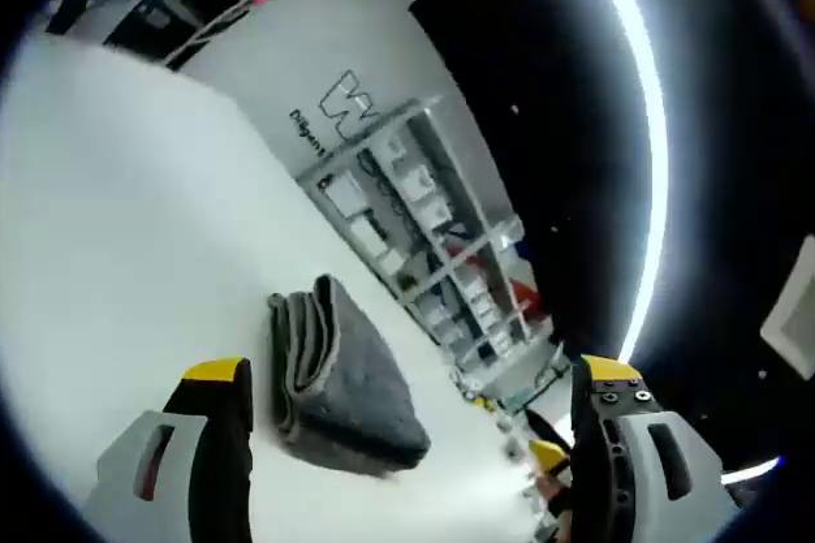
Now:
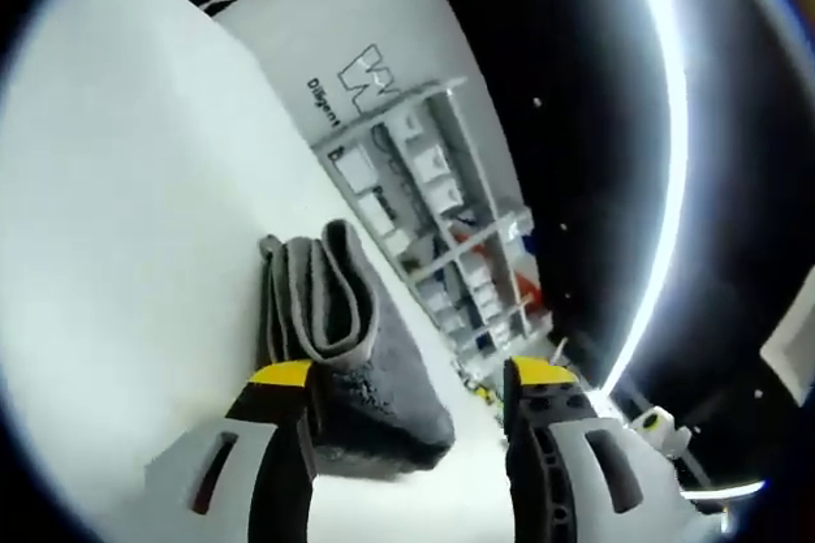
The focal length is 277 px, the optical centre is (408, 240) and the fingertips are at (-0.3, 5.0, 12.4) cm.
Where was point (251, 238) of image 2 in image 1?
[257, 293]
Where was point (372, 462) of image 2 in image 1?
[360, 461]
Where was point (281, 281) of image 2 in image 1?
[285, 333]
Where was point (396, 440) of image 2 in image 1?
[372, 443]
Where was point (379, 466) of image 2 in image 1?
[367, 465]
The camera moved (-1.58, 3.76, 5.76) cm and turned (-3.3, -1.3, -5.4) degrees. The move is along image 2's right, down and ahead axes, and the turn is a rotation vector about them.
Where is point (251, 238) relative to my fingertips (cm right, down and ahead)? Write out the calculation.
Match in image 1: (257, 293)
Lens distortion: too large to triangulate
Depth ≈ 21.0 cm
Right of the camera ≈ -13.4 cm
Down from the camera ≈ -0.1 cm
Offset = (right, down, depth) - fingertips = (-13.4, -0.1, 21.0) - (-0.3, 5.0, 12.4) = (-13.1, -5.1, 8.6) cm
Would the fingertips close on that exact spot? no
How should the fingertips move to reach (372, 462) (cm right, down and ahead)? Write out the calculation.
Match in image 1: (360, 461)
Lens distortion: too large to triangulate
Depth ≈ 13.5 cm
Right of the camera ≈ -2.3 cm
Down from the camera ≈ 14.4 cm
Offset = (right, down, depth) - fingertips = (-2.3, 14.4, 13.5) - (-0.3, 5.0, 12.4) = (-2.0, 9.4, 1.1) cm
Would the fingertips close on that exact spot? no
